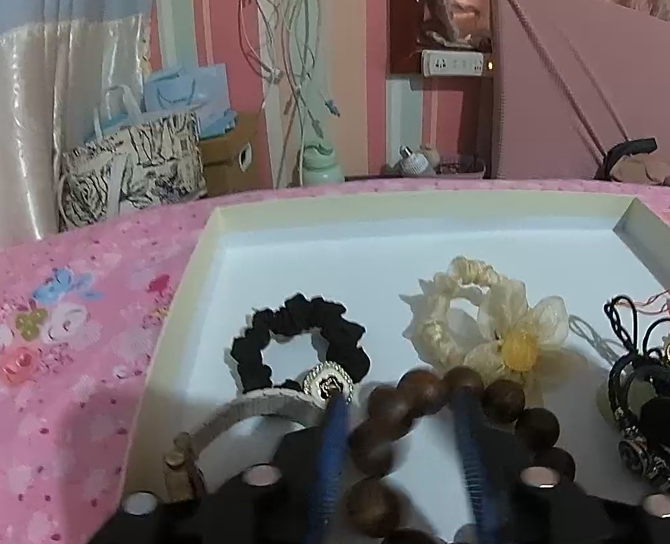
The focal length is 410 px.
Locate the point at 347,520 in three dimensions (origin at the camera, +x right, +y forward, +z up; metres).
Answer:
(0.002, 0.132, -0.091)

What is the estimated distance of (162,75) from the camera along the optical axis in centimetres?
79.7

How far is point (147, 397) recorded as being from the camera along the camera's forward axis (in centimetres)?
15.1

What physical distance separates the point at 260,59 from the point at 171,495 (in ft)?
3.04

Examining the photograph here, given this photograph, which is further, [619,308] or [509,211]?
[509,211]

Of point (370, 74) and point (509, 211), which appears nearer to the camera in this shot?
point (509, 211)

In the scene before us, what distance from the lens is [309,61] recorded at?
846 mm

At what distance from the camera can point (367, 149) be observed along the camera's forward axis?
97.2 centimetres

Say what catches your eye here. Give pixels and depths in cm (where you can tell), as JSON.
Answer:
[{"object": "brown wooden bead bracelet", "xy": [373, 448]}, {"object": "shallow white box", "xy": [188, 302], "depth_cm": 21.1}, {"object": "black scrunchie", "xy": [267, 335], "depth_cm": 19.6}, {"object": "pink headboard", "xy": [665, 97], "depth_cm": 75.9}, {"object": "grey woven bracelet", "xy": [247, 408]}, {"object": "cream flower scrunchie", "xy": [506, 328], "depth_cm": 17.8}]

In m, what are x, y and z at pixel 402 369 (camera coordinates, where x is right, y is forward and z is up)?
(0.032, 0.192, -0.047)

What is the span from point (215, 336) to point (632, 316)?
25.0 centimetres

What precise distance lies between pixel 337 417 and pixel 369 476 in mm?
38

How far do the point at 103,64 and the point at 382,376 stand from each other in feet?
2.95

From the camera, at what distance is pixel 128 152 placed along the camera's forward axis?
1.753 feet

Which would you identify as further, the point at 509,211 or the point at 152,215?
the point at 152,215

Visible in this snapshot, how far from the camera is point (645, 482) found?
0.12 metres

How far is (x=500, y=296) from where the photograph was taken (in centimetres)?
19.0

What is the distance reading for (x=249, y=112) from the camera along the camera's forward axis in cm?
89.0
